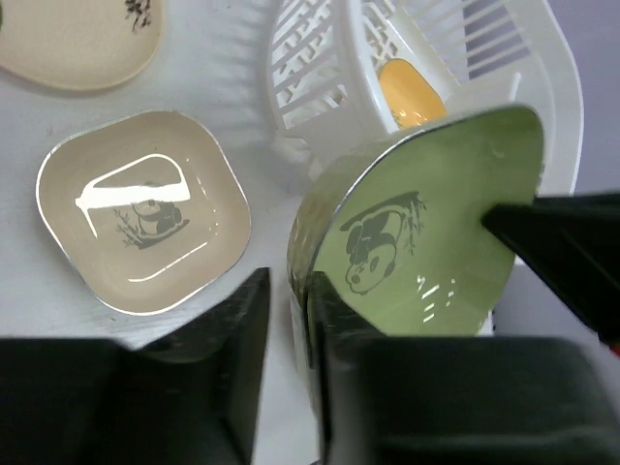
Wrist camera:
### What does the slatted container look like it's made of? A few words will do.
White plastic

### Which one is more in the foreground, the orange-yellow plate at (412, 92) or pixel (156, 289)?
pixel (156, 289)

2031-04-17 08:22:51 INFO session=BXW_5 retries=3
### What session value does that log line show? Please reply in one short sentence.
The session value in the log line is BXW_5.

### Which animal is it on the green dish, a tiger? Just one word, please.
Panda

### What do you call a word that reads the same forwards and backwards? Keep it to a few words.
A palindrome

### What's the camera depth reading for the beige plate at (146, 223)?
32.0 cm

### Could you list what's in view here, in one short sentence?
There are two beige plates, a green plate, a white slatted basket with an orange item in it, and black gripper fingers.

